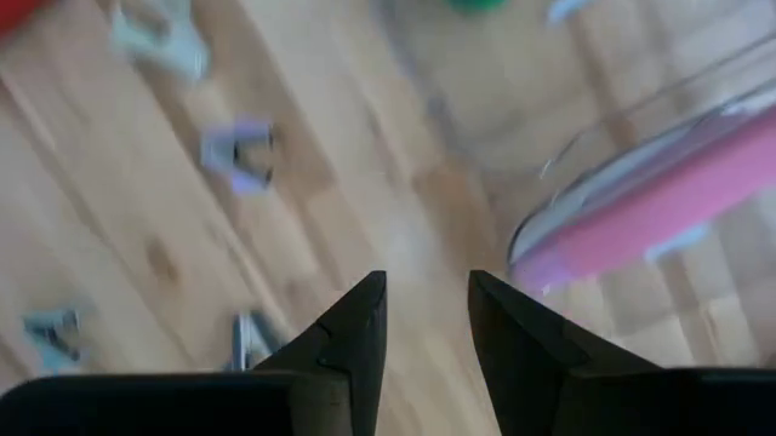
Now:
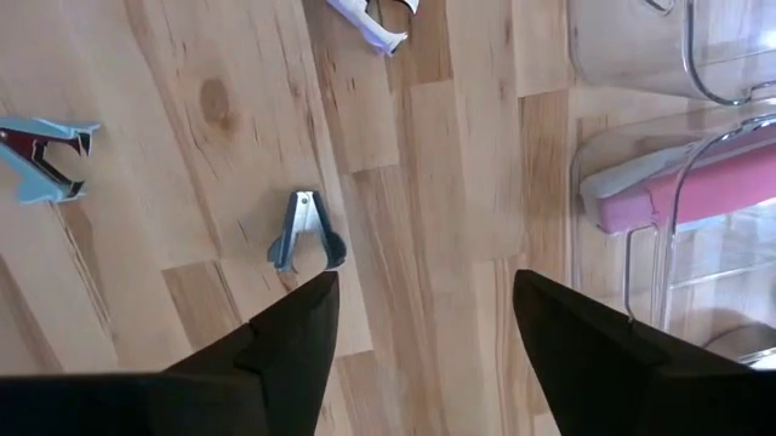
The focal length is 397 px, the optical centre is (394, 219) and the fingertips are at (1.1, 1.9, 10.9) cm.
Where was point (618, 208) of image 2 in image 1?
[528, 269]
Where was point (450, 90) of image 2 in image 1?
[340, 193]
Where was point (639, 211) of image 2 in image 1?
[550, 268]
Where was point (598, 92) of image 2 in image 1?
[490, 157]
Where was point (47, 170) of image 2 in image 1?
[58, 345]
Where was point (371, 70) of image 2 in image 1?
[267, 200]
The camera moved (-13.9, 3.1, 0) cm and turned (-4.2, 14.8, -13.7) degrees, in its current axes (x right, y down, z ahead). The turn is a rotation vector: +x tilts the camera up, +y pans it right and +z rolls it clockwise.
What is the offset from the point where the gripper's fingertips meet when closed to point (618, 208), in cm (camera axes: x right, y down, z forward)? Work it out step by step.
Same point in image 1: (528, 269)
Lens distortion: small
Without the rotation = (528, 269) rotated by (4.2, -14.8, 13.7) degrees = (410, 255)
Disparity in x = 410 − 618 = -208 px
Pixels from centre = 410 − 394 = 16 px
Depth = (focal length × move right − pixels from centre × move ahead) / disparity = (397 × (-13.9) − 16 × 0) / (-208) = (-5518.3 − 0) / (-208) = -5518.3 / (-208) = 26.5 cm
Right of the camera ≈ 15.1 cm
Down from the camera ≈ -0.7 cm
Offset = (right, down, depth) − fingertips = (15.1, -0.7, 26.5) − (1.1, 1.9, 10.9) = (14.0, -2.6, 15.6) cm
Would the fingertips close on that exact spot? no
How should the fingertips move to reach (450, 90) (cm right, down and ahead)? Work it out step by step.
Same point in image 1: (340, 193)
Lens distortion: small
Without the rotation = (340, 193) rotated by (4.2, -14.8, 13.7) degrees = (241, 135)
Disparity in x = 241 − 450 = -209 px
Pixels from centre = 241 − 394 = -153 px
Depth = (focal length × move right − pixels from centre × move ahead) / disparity = (397 × (-13.9) − (-153) × 0) / (-209) = (-5518.3 − 0) / (-209) = -5518.3 / (-209) = 26.4 cm
Right of the camera = (x − centre x) × depth / focal length = (450 − 394) × 26.4 / 397 = 3.7 cm
Down from the camera = (y − centre y) × depth / focal length = (90 − 219) × 26.4 / 397 = -8.6 cm
Offset = (right, down, depth) − fingertips = (3.7, -8.6, 26.4) − (1.1, 1.9, 10.9) = (2.6, -10.5, 15.5) cm
Would the fingertips close on that exact spot? no
